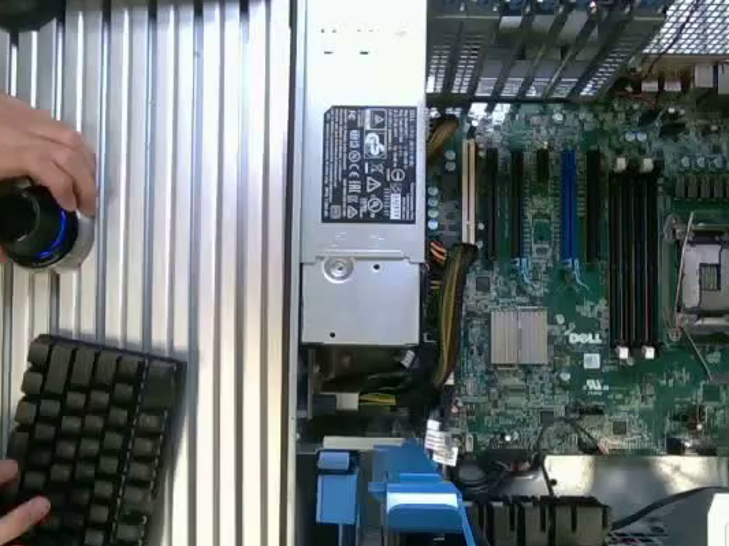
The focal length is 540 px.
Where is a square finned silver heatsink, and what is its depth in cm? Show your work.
Location: (520, 331)
Edge pixels: (491, 336), (547, 336)
Size in pixels = 547 − 491 = 56 px
Actual size ≈ 4.3 cm
Depth = focal length × actual size ÷ size in pixels = 540 × 4.3 ÷ 56 = 41.5 cm
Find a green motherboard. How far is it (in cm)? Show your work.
Location: (635, 311)
Edge pixels: (621, 100), (621, 452)
Size in pixels = 452 − 100 = 352 px
Actual size ≈ 28.1 cm
Depth = focal length × actual size ÷ size in pixels = 540 × 28.1 ÷ 352 = 43.1 cm
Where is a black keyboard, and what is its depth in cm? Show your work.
Location: (95, 418)
Edge pixels: (1, 492), (148, 524)
Size in pixels = √((148 − 1)² + (524 − 492)²) = 150 px
Actual size ≈ 11.8 cm
Depth = focal length × actual size ÷ size in pixels = 540 × 11.8 ÷ 150 = 42.5 cm
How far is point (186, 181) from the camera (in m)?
0.459
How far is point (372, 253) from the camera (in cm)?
28.4
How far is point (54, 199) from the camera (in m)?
0.422
